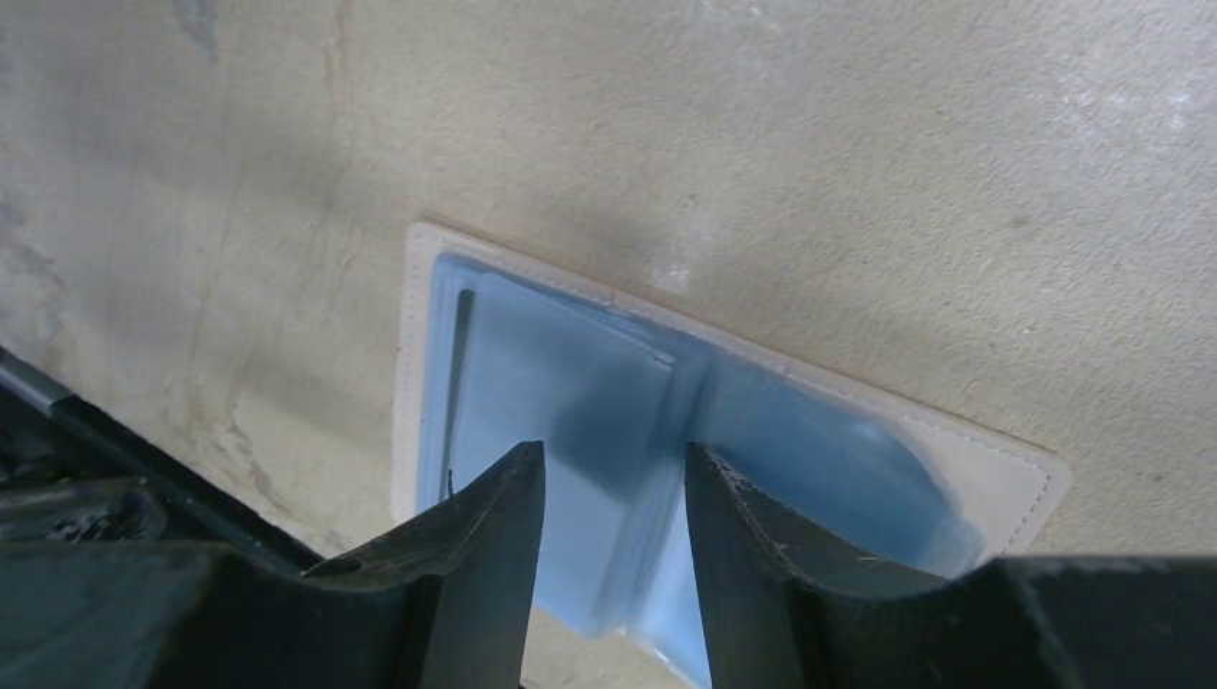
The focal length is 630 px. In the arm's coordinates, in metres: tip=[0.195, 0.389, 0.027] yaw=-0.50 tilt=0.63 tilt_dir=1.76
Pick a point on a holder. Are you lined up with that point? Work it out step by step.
Holder: at (574, 361)
Where the gripper would land if lowered straight down: (620, 455)
Gap right in the image ~ -0.012 m
Gap up in the image ~ 0.023 m
Image right, in the arm's axes = (cos(yaw), sin(yaw)) = (cos(-0.50), sin(-0.50)) = (0.878, -0.479)
Image up, in the arm's axes = (-sin(yaw), cos(yaw)) = (0.479, 0.878)
Move = gap right * image right + gap up * image up = -0.012 * (0.878, -0.479) + 0.023 * (0.479, 0.878) = (0.000, 0.026) m
Goal = tip + move = (0.195, 0.389) + (0.000, 0.026) = (0.195, 0.415) m
Length of the move = sqrt(0.000**2 + 0.026**2) = 0.026 m
Lined up (within 0.02 m)? 0.026 >= 0.02, so no
